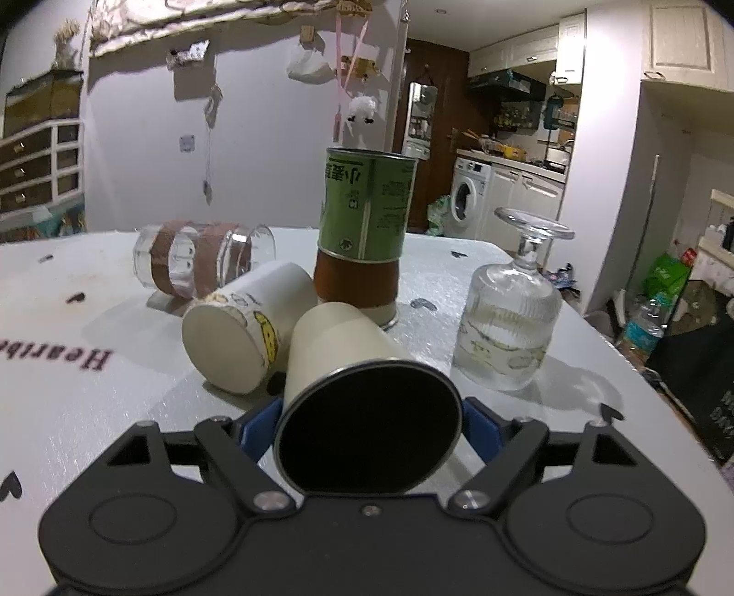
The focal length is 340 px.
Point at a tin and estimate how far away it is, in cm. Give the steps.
Pixel: (362, 239)
Endpoints: (323, 202), (408, 210)
Size in pixels = sqrt((408 - 323)**2 + (210 - 202)**2) = 85 px
Actual size ~ 6.6 cm
Depth = focal length * actual size / size in pixels = 340 * 6.6 / 85 = 26.4 cm
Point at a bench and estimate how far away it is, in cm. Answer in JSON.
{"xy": [92, 412], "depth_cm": 16.2}
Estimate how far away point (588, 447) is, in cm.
7.1
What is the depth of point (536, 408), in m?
0.22
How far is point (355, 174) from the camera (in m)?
0.23
